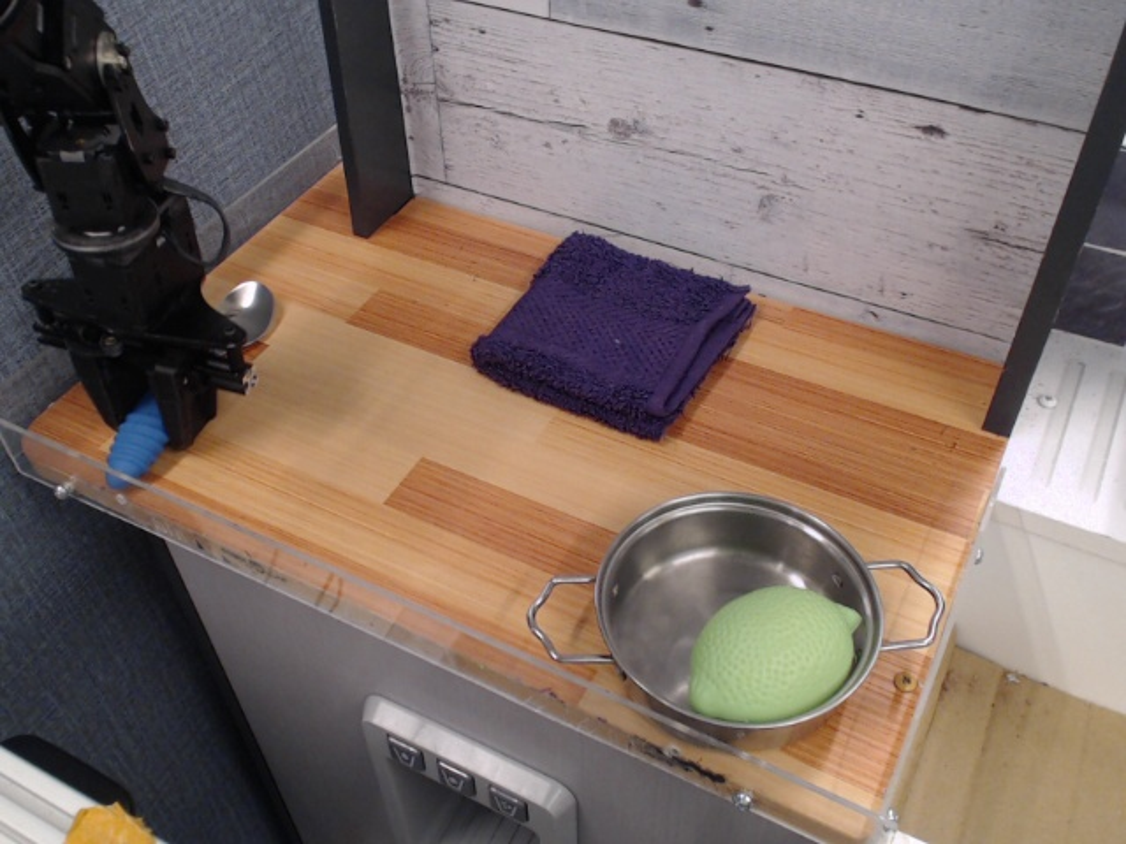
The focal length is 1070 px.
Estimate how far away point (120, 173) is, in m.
0.40
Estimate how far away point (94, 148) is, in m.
0.39
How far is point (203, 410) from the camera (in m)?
0.49
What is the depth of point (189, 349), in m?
0.45
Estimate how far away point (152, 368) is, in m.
0.46
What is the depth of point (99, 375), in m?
0.46
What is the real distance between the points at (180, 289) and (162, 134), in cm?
6.6
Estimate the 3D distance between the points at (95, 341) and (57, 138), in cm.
9.7
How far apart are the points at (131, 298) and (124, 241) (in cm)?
2.8
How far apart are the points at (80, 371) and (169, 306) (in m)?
0.05
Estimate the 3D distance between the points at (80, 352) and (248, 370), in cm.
7.2
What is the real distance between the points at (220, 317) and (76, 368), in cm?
7.2
